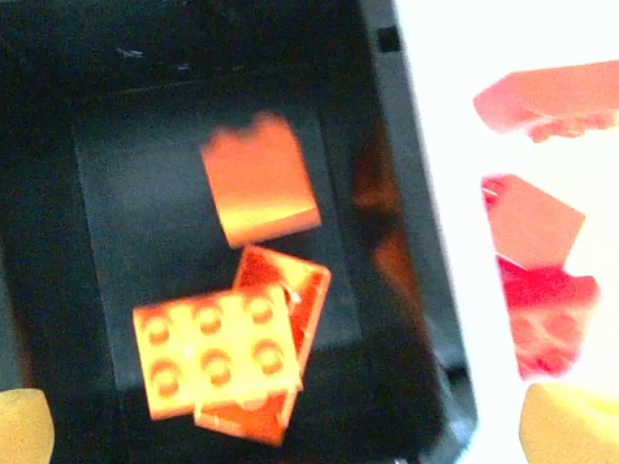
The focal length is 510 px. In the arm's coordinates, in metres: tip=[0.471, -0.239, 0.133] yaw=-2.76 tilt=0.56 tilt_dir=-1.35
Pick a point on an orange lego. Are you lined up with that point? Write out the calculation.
Orange lego: pixel (213, 350)
Going straight down, the gripper lands at: (264, 354)
Error right in the picture ≈ -0.016 m
Error up in the picture ≈ 0.001 m
Picture right, in the arm's axes = (cos(yaw), sin(yaw)) = (cos(-2.76), sin(-2.76)) = (-0.928, -0.372)
Picture up, in the arm's axes = (-sin(yaw), cos(yaw)) = (0.372, -0.928)
Move = error right × picture right + error up × picture up = -0.016 × (-0.928, -0.372) + 0.001 × (0.372, -0.928) = (0.015, 0.005) m
Goal = tip + move = (0.471, -0.239) + (0.015, 0.005) = (0.486, -0.234) m
Length of the move = √(0.015² + 0.005²) = 0.016 m
Lined up (within 0.02 m)? 0.016 < 0.02, so yes
